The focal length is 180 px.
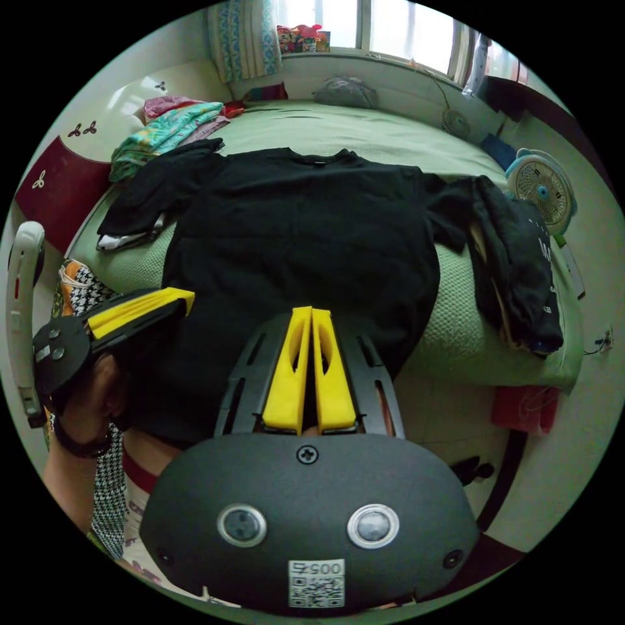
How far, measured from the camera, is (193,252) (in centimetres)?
27.5

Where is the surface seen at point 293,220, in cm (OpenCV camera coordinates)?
(-3.5, -16.4, 28.0)

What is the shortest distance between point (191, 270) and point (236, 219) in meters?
0.124

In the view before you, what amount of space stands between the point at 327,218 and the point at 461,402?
952 millimetres

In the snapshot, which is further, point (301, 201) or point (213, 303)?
point (301, 201)

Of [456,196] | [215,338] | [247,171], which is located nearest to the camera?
[215,338]

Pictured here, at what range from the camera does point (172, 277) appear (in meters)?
0.269

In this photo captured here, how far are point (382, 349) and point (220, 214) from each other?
373 mm

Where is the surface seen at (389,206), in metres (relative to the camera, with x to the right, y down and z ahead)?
(0.139, -0.207, 0.284)

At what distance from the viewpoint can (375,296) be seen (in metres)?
0.235

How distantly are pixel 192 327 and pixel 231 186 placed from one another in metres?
0.319

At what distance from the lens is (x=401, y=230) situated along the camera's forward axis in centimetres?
26.5

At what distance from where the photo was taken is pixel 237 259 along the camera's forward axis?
0.865 ft

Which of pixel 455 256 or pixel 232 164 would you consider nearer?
pixel 455 256

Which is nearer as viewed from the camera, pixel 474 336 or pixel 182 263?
pixel 474 336

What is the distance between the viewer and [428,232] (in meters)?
0.262

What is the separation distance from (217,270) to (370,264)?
9.25 inches

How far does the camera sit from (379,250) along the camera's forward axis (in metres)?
0.253

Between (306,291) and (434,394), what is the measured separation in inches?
30.69

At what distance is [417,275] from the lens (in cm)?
23.8

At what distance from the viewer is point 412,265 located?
24.3 centimetres

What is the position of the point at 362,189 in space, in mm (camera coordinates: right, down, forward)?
(95, -250, 298)

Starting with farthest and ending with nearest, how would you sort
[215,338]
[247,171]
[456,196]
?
[247,171] → [456,196] → [215,338]
